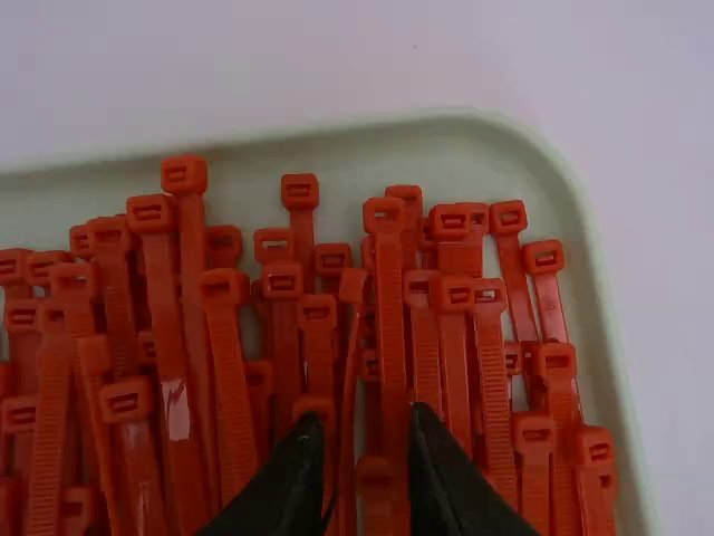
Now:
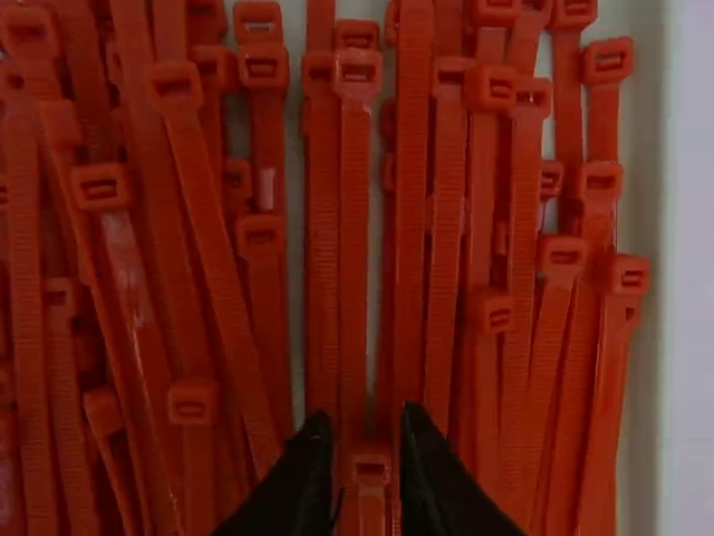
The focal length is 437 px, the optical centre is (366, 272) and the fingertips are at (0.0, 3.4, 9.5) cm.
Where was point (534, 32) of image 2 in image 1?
[479, 240]
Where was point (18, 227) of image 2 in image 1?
[43, 443]
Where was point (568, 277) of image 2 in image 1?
[542, 454]
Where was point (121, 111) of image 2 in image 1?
[146, 333]
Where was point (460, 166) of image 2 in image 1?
[434, 361]
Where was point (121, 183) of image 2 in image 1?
[142, 396]
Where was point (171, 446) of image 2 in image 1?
out of view
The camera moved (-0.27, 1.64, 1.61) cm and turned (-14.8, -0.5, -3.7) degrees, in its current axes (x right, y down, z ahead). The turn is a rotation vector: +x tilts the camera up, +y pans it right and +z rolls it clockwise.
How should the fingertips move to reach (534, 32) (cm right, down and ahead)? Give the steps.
Same point in image 1: (479, 240)
Lens distortion: small
Without the rotation = (479, 240) rotated by (14.8, 0.5, 3.7) degrees = (495, 130)
Parallax in y = 130 - 32 = 98 px
Pixels from centre = 130 - 272 = -142 px
Depth = (focal length · move down - pixels from centre · move ahead) / parallax = (437 · 1.64 - (-142) · 1.61) / 98 = (716.68 - (-228.62)) / 98 = 945.3 / 98 = 9.6 cm
Right of the camera = (x - centre x) · depth / focal length = (534 - 366) · 9.6 / 437 = 3.7 cm
Down from the camera = (y - centre y) · depth / focal length = (32 - 272) · 9.6 / 437 = -5.3 cm
Offset = (right, down, depth) - fingertips = (3.7, -5.3, 9.6) - (0.0, 3.4, 9.5) = (3.7, -8.7, 0.1) cm
Is that point where the fingertips would close? no
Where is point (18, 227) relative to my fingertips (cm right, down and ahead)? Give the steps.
Same point in image 1: (43, 443)
Lens distortion: small
Without the rotation = (43, 443) rotated by (14.8, 0.5, 3.7) degrees = (61, 303)
Parallax in y = 303 - 227 = 76 px
Pixels from centre = 303 - 272 = 31 px
Depth = (focal length · move down - pixels from centre · move ahead) / parallax = (437 · 1.64 - 31 · 1.61) / 76 = (716.68 - 49.91) / 76 = 666.77 / 76 = 8.8 cm
Right of the camera = (x - centre x) · depth / focal length = (18 - 366) · 8.8 / 437 = -7.0 cm
Down from the camera = (y - centre y) · depth / focal length = (227 - 272) · 8.8 / 437 = -0.9 cm
Offset = (right, down, depth) - fingertips = (-7.0, -0.9, 8.8) - (0.0, 3.4, 9.5) = (-7.0, -4.3, -0.7) cm
Is that point where the fingertips would close? no
